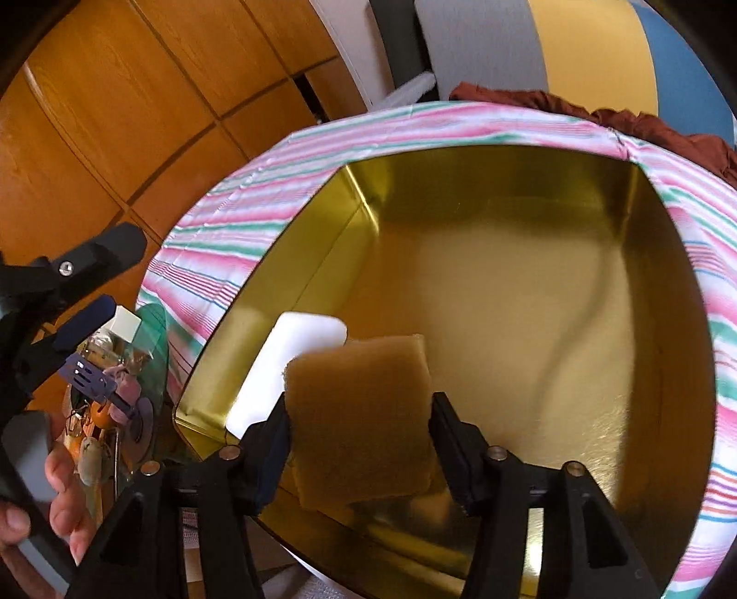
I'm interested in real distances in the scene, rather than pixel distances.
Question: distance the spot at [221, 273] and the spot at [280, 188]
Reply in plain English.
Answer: In the real scene, the spot at [221, 273] and the spot at [280, 188] are separated by 181 mm, point to point.

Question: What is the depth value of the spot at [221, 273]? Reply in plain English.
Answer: The camera is separated from the spot at [221, 273] by 332 mm.

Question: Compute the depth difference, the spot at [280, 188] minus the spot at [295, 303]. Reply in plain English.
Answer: The range offset of the spot at [280, 188] beyond the spot at [295, 303] is 180 mm.

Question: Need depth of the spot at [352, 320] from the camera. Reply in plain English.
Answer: From where the picture was taken, the spot at [352, 320] is about 207 mm away.

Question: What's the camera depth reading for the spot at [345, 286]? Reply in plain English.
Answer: The camera sees the spot at [345, 286] at a depth of 234 mm.

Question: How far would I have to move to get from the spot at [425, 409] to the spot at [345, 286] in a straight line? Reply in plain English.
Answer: The straight-line distance between the spot at [425, 409] and the spot at [345, 286] is 152 mm.

